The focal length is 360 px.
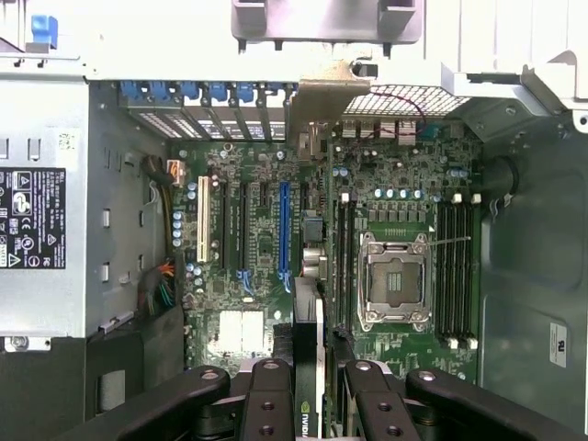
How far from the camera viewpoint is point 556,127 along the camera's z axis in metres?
0.26

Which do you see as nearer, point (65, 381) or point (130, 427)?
point (130, 427)

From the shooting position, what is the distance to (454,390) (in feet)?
0.30

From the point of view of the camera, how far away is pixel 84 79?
0.744ft

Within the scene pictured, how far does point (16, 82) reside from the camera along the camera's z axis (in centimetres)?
22.8

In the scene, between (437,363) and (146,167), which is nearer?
(146,167)

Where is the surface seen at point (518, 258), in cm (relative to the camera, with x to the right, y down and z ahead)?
(19.9, 3.0, 31.6)

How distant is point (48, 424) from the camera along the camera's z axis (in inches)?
8.91

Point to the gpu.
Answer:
(309,358)

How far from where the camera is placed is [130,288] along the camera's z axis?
0.29 m

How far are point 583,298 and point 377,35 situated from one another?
0.32 meters

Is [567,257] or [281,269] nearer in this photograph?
[567,257]

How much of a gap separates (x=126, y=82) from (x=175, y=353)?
0.23 m

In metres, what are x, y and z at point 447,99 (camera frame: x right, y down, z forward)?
(0.123, -0.100, 0.287)

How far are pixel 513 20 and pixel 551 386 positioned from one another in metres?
0.38

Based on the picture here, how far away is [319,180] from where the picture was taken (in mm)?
375

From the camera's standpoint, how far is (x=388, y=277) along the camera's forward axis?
37.3 cm

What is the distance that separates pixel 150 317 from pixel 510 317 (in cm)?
31.6
